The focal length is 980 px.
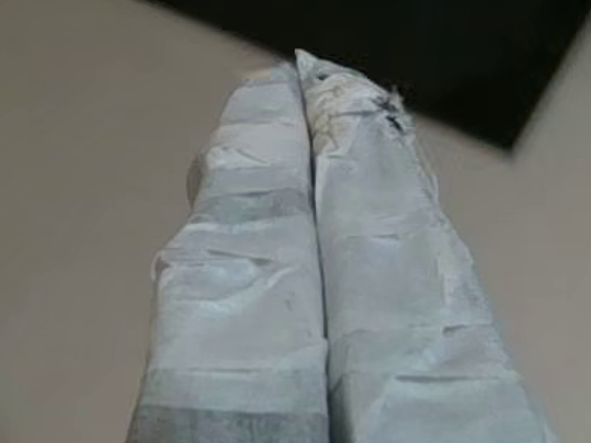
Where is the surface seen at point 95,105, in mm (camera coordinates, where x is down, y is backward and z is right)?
(-52, -428, -90)

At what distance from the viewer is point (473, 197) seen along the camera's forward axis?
0.397 meters

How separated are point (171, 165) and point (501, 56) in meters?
0.162

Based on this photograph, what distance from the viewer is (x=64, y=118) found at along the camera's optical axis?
42.3cm

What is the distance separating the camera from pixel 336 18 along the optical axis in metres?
0.462

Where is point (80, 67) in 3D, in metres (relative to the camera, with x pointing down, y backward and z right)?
(-0.072, -0.444, -0.101)

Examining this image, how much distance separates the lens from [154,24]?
46.1 centimetres

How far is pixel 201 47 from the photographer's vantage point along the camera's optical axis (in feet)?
1.480

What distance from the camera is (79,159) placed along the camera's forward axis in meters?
0.409

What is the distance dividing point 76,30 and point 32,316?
0.158 metres

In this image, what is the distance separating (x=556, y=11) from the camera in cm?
47.0

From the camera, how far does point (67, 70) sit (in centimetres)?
44.3

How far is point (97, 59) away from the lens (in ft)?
1.464

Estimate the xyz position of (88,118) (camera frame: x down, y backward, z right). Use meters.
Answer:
(-0.045, -0.423, -0.092)
